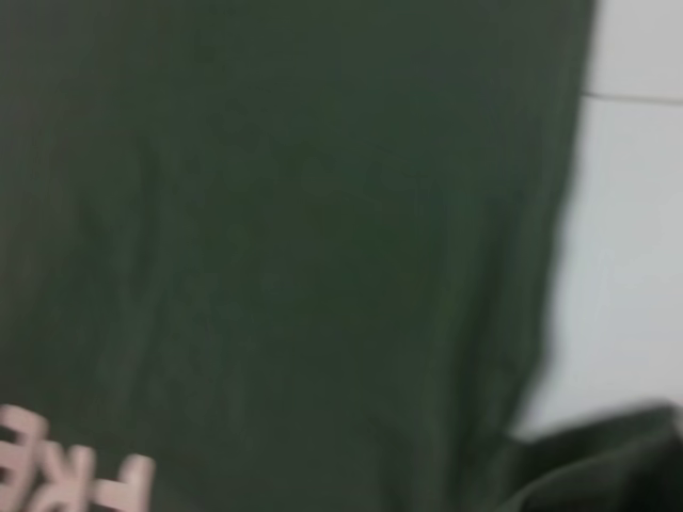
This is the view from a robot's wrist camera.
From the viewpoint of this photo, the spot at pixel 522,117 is 0.37 m away.
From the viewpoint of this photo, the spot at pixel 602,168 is 0.34 m away.
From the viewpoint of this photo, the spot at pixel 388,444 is 0.30 m away.
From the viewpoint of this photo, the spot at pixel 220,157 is 0.41 m away.
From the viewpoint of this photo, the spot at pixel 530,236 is 0.33 m away.
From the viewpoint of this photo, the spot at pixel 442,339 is 0.32 m away.
